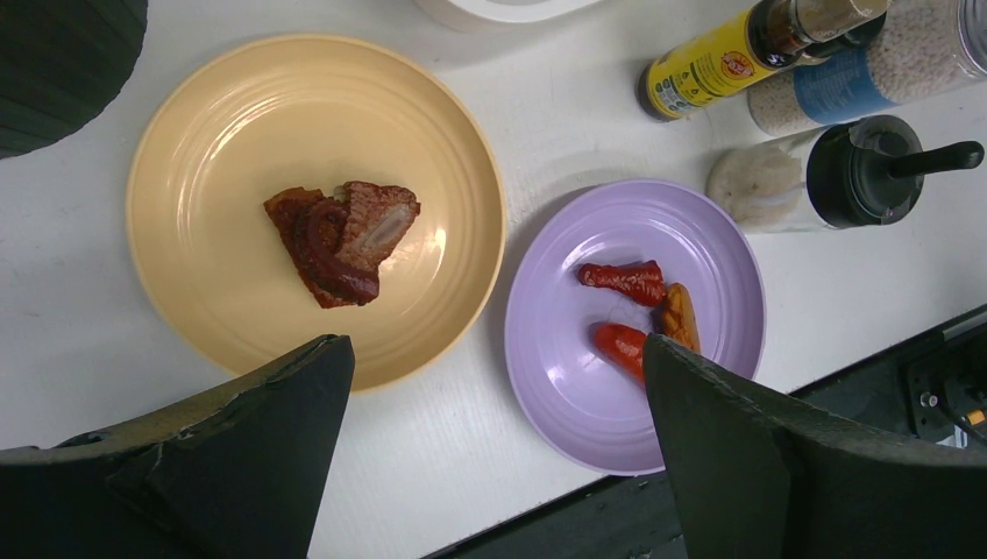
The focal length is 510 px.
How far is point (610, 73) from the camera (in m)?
0.35
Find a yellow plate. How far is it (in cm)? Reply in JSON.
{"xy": [310, 111], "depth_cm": 29.1}
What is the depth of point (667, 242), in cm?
36.0
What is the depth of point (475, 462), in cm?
34.0
